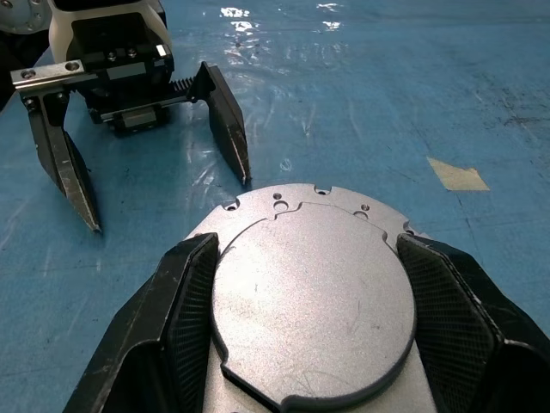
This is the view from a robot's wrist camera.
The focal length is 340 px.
estimated depth of point (314, 40) = 31.1 cm.
estimated depth of the lid at (313, 288) = 8.5 cm.
estimated depth of point (98, 260) = 15.6 cm.
estimated depth of point (216, 215) = 11.0 cm.
estimated depth of point (230, 267) = 9.1 cm.
